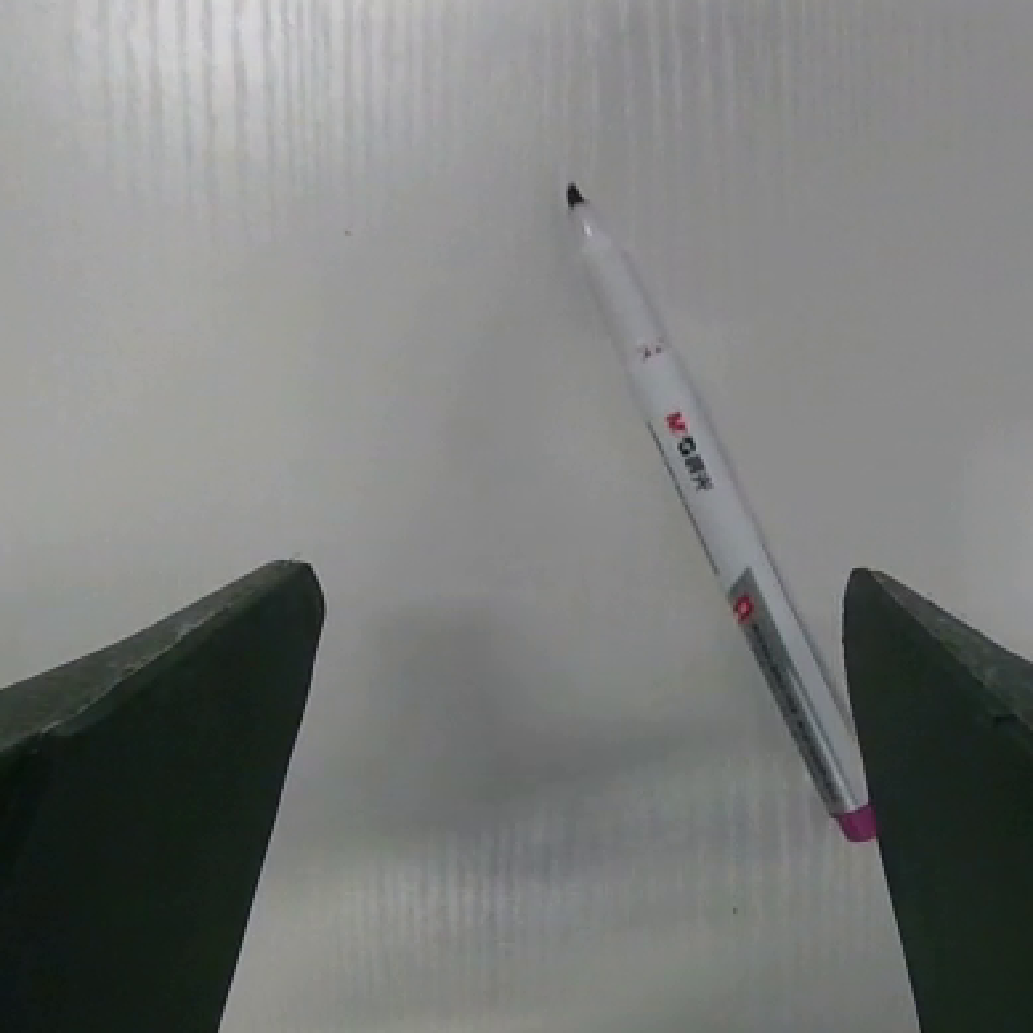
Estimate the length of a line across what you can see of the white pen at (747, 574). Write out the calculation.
Physical span ≈ 13.3 cm
Edge pixels: (568, 193), (871, 837)
Apparent span = √((871 - 568)² + (837 - 193)²) = 712 px
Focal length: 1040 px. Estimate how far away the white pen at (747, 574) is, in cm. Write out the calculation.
Depth = focal length × physical span / apparent span = 1040 × 13.3 / 712 = 19.4 cm
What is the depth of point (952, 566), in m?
0.197
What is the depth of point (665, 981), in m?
0.204
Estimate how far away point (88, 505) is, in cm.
18.8
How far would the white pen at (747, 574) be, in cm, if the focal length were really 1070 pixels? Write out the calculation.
Depth = focal length × physical span / apparent span = 1070 × 13.3 / 712 = 20.0 cm
